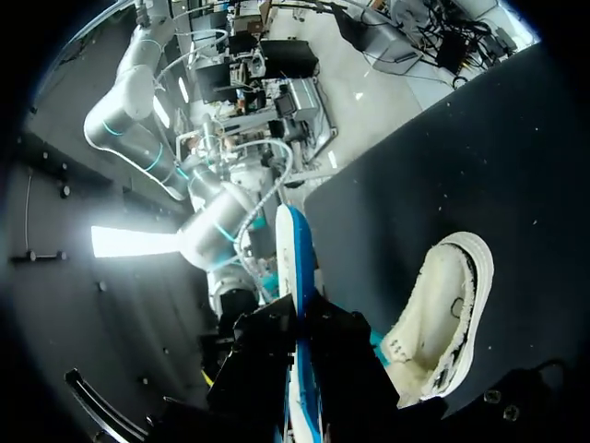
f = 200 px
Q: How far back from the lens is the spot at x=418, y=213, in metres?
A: Somewhere near 0.219 metres.
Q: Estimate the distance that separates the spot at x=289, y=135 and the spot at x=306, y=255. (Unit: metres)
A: ~2.268 metres
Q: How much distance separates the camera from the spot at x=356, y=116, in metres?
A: Its depth is about 1.310 metres.
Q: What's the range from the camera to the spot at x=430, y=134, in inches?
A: Estimated at 6.4 inches.
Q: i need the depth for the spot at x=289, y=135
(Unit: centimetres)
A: Somewhere near 208.5 centimetres.
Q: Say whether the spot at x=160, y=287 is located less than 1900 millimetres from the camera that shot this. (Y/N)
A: N
